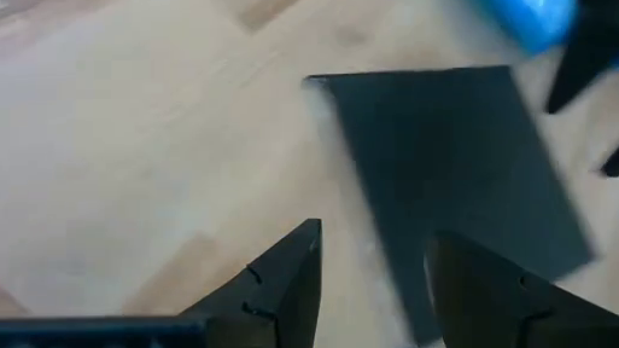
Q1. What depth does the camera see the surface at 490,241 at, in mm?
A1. 218 mm

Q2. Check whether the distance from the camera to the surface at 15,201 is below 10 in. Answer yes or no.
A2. yes

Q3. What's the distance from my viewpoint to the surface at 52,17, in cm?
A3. 16.8 cm

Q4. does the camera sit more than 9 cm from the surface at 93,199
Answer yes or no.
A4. yes

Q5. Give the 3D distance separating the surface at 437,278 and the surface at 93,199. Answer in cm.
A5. 12.7 cm

